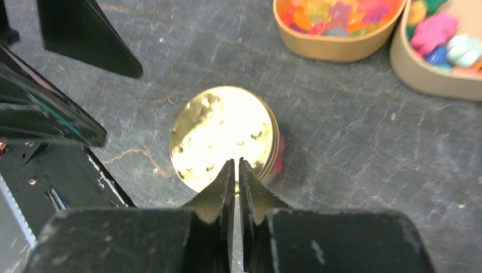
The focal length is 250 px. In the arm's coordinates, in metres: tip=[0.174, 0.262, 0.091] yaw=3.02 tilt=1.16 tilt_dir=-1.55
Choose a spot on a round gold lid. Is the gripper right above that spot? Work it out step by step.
Round gold lid: pixel (223, 124)
Where the gripper would land: (266, 177)
Gap right in the image ≈ -0.017 m
Gap up in the image ≈ 0.032 m
Image right, in the arm's axes = (cos(yaw), sin(yaw)) = (cos(3.02), sin(3.02)) = (-0.993, 0.121)
Image up, in the arm's axes = (-sin(yaw), cos(yaw)) = (-0.121, -0.993)
Move = gap right × image right + gap up × image up = -0.017 × (-0.993, 0.121) + 0.032 × (-0.121, -0.993) = (0.013, -0.034) m
Goal = tip + move = (0.174, 0.262) + (0.013, -0.034) = (0.187, 0.228) m
Distance to move = √(0.013² + (-0.034)²) = 0.036 m
Lined up (within 0.02 m)? 0.036 ≥ 0.02, so no
